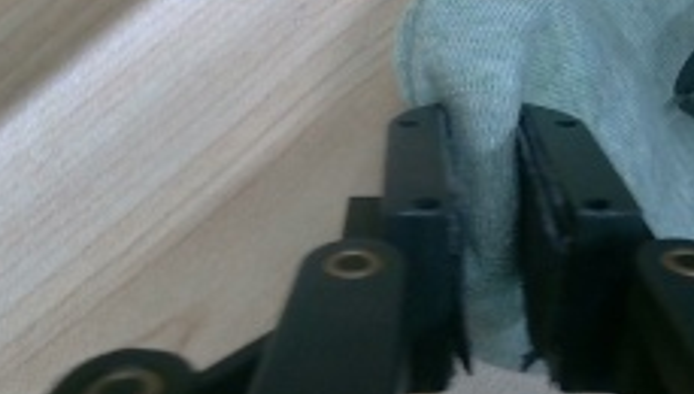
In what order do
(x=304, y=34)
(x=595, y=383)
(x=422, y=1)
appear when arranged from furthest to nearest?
(x=304, y=34), (x=422, y=1), (x=595, y=383)

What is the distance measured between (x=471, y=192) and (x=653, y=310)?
37mm

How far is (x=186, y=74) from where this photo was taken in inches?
4.97

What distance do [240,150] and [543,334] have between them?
6.8 centimetres

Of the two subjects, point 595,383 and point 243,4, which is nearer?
point 595,383

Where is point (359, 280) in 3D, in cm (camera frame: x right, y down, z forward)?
(0.1, 0.9, 7.1)

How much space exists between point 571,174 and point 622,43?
0.183 feet

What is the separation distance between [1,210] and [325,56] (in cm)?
6.3

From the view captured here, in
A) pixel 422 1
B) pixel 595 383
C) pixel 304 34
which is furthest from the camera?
pixel 304 34

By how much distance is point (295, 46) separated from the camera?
12.8 centimetres

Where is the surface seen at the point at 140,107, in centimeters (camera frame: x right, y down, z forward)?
(-3.7, -1.6, 12.5)

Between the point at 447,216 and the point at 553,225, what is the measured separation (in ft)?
0.044

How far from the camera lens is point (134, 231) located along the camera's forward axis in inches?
4.85

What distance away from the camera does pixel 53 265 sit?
0.399 feet

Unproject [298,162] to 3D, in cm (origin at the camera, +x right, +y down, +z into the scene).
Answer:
(-0.9, -0.7, 12.7)

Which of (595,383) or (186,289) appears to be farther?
(186,289)

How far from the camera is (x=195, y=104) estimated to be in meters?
0.126

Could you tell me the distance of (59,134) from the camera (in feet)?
0.405

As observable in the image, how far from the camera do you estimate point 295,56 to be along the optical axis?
12.8cm

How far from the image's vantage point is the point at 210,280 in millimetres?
124

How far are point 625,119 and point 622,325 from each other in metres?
0.057

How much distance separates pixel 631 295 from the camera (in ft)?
0.230

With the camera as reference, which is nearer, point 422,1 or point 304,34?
point 422,1
